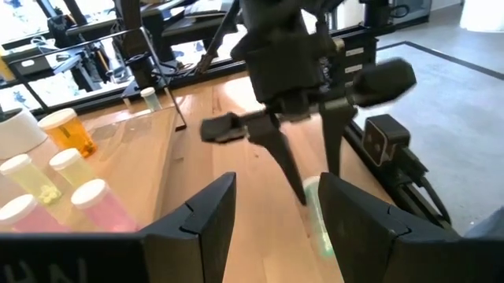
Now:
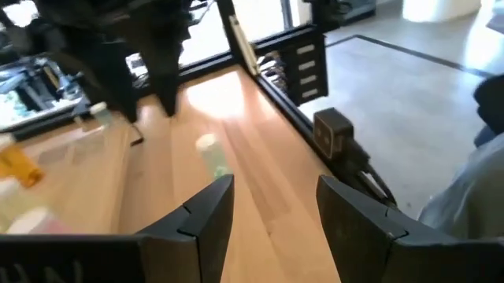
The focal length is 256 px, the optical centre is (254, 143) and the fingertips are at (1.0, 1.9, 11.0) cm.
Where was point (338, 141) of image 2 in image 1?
[390, 149]
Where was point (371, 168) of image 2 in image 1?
[426, 182]
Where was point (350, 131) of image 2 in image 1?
[406, 140]
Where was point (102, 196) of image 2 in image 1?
[148, 176]
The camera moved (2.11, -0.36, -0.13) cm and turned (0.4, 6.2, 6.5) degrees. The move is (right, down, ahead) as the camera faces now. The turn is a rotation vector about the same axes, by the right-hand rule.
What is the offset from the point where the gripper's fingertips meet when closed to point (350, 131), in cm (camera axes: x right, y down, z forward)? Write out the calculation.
Match in image 1: (406, 140)
Lens distortion: small
Corrected for the turn = (406, 140) rotated by (-0.4, -6.2, -6.5) degrees = (370, 127)
Parallax in x = 370 − 350 = 20 px
Pixels from centre = 370 − 254 = 116 px
Depth = (focal length × move right − pixels from centre × move ahead) ÷ parallax = (256 × 2.11 − 116 × (-0.13)) ÷ 20 = (540.16 − (-15.08)) ÷ 20 = 555.24 ÷ 20 = 27.8 cm
Right of the camera = (x − centre x) × depth ÷ focal length = (350 − 254) × 27.8 ÷ 256 = 10.4 cm
Down from the camera = (y − centre y) × depth ÷ focal length = (131 − 143) × 27.8 ÷ 256 = -1.3 cm
From the fingertips = (right, down, depth) − fingertips = (10.4, -1.3, 27.8) − (1.0, 1.9, 11.0) = (9.4, -3.2, 16.8) cm
Between the fingers? no
